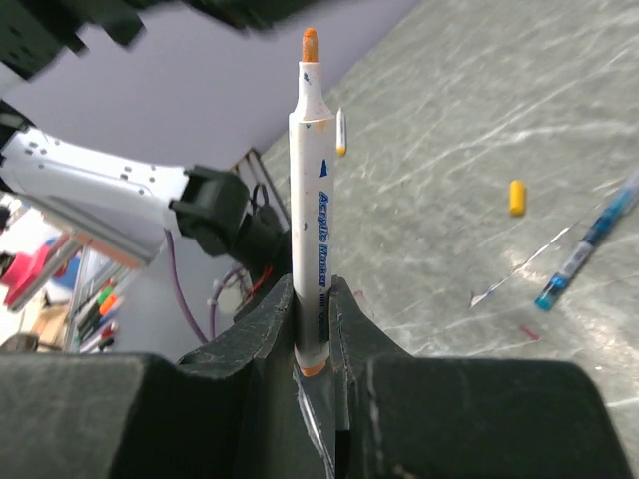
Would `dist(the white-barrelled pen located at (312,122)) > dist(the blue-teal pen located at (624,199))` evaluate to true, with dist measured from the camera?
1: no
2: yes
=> 1
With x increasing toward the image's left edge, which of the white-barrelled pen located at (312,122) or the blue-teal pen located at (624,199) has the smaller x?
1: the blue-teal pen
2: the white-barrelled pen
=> 1
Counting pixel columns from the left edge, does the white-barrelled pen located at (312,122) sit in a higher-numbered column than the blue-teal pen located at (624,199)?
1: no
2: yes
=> 1
